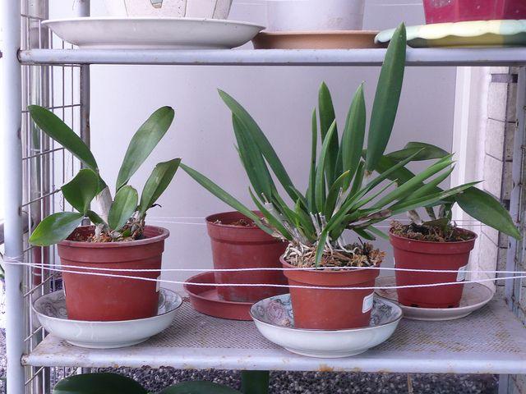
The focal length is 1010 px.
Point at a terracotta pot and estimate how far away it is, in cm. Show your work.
Location: (110, 287)
Endpoints: (64, 290), (160, 263)
Size in pixels = √((160 - 64)² + (290 - 263)²) = 100 px
Physical size ≈ 11.4 cm
Distance = focal length × physical size / size in pixels = 1010 × 11.4 / 100 = 115.1 cm
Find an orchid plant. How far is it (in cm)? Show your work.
Location: (346, 172)
Endpoints: (196, 180), (477, 182)
Size in pixels = √((477 - 196)² + (182 - 180)²) = 281 px
Physical size ≈ 31.9 cm
Distance = focal length × physical size / size in pixels = 1010 × 31.9 / 281 = 114.7 cm
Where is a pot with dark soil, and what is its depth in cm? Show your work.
Location: (108, 227)
Endpoints: (109, 319), (147, 119)
Size in pixels = √((147 - 109)² + (319 - 119)²) = 204 px
Physical size ≈ 23.3 cm
Distance = focal length × physical size / size in pixels = 1010 × 23.3 / 204 = 115.4 cm
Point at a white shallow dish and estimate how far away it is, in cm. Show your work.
Location: (154, 32)
Endpoints: (42, 22), (260, 30)
Size in pixels = √((260 - 42)² + (30 - 22)²) = 218 px
Physical size ≈ 23.9 cm
Distance = focal length × physical size / size in pixels = 1010 × 23.9 / 218 = 110.7 cm
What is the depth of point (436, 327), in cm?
124.1
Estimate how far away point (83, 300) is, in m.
1.153
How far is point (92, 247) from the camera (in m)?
1.141
